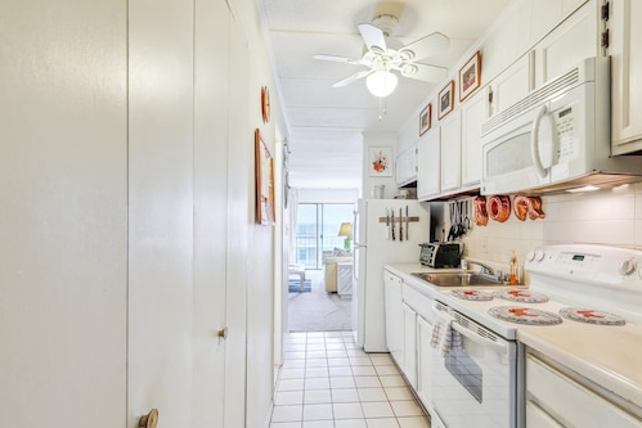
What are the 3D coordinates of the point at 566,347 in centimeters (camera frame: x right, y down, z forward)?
(75, 41, 100)

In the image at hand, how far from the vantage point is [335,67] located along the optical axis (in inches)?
97.0

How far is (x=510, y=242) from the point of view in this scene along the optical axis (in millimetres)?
2279

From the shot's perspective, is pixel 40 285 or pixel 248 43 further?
pixel 248 43

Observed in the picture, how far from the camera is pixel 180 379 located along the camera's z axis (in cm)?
76

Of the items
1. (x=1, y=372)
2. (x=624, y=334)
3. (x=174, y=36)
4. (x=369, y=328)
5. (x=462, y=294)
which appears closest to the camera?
(x=1, y=372)

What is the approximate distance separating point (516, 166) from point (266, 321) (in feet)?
5.36

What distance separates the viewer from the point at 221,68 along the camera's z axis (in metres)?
1.10

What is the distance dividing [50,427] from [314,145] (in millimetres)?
4496

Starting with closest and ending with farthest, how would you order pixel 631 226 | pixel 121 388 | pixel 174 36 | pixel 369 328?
1. pixel 121 388
2. pixel 174 36
3. pixel 631 226
4. pixel 369 328

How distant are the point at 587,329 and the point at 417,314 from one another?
1.26 meters

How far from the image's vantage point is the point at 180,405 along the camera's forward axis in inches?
29.7

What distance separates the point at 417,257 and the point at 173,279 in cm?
305

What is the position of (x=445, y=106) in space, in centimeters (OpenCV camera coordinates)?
(98, -84, 268)

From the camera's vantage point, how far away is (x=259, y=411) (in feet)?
5.99

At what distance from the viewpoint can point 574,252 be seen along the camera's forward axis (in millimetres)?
1569

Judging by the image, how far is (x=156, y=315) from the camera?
650 millimetres

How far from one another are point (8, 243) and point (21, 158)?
83 millimetres

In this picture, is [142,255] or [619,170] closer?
[142,255]

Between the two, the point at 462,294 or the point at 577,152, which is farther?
the point at 462,294

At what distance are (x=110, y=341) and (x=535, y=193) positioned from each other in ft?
6.80

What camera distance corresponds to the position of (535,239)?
2.00 metres

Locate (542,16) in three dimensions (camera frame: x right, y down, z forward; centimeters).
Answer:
(102, -91, 158)
